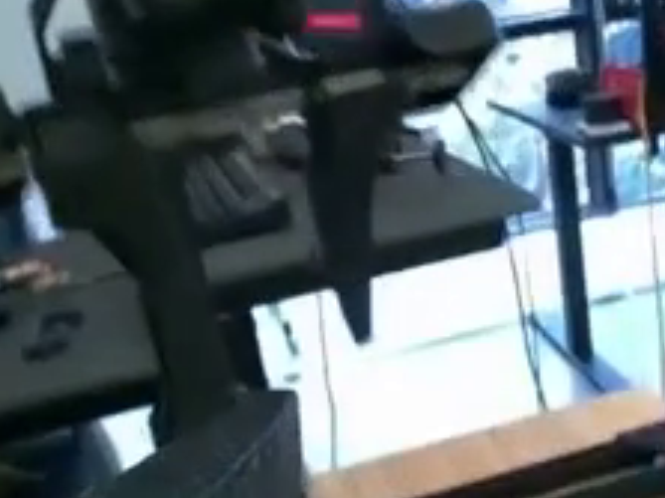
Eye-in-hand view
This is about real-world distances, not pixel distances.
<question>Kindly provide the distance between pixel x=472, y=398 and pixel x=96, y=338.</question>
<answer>1.73 metres</answer>
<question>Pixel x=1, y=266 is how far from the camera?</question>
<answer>1.48 metres</answer>
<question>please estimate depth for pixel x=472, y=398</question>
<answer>2.71 metres</answer>
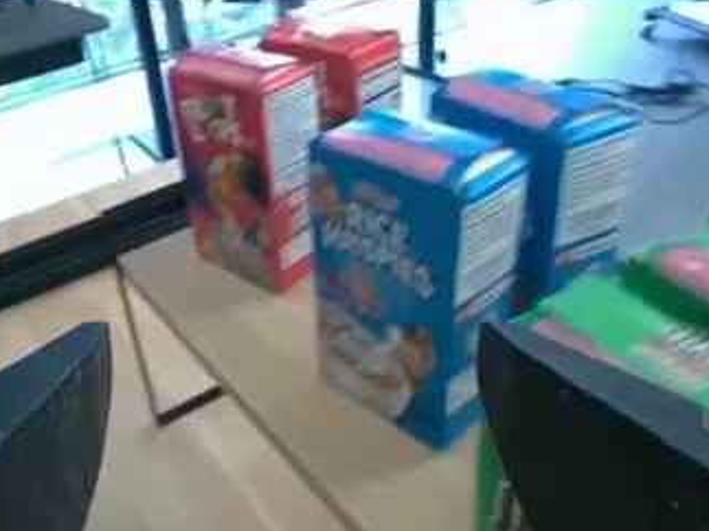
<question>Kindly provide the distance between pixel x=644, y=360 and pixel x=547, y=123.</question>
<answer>0.13 metres</answer>
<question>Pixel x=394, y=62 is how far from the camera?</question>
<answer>0.40 metres</answer>
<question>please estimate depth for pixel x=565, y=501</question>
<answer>0.09 metres</answer>
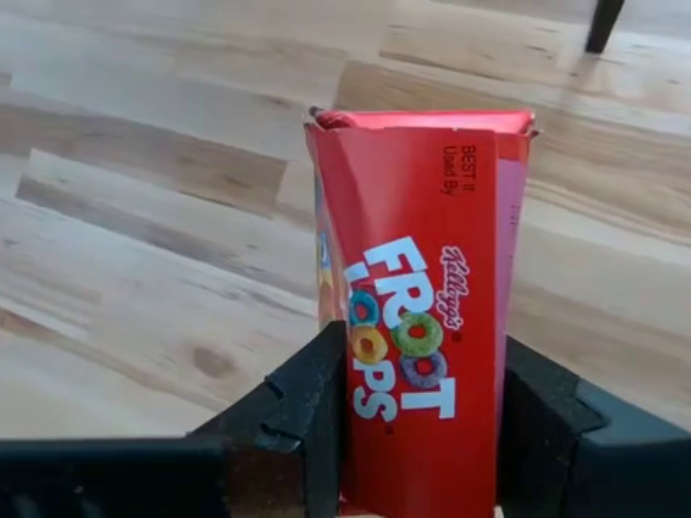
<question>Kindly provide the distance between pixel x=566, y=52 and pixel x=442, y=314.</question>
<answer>0.29 metres</answer>
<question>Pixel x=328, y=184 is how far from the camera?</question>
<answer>0.08 metres</answer>
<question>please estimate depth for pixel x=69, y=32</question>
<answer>0.41 metres</answer>
